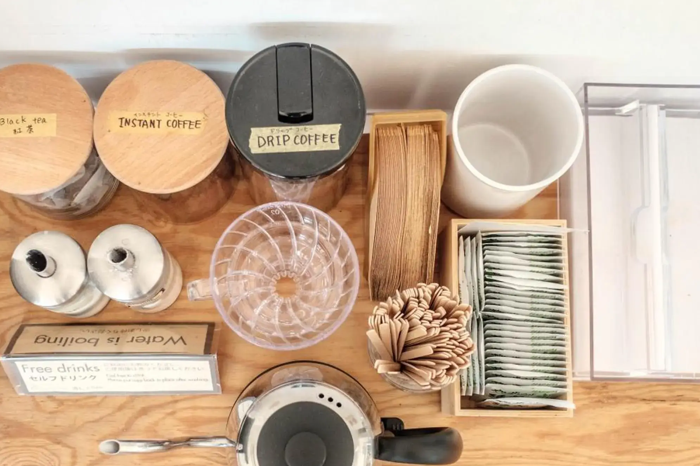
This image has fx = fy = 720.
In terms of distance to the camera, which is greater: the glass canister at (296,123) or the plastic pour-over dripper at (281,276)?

The plastic pour-over dripper

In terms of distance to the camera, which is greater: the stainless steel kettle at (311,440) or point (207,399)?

Point (207,399)

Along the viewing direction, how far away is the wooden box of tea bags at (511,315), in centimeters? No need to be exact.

About 56cm

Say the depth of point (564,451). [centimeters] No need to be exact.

About 59cm

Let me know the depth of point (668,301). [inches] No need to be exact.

About 23in

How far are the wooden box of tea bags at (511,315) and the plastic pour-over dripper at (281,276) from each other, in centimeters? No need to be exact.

About 19cm

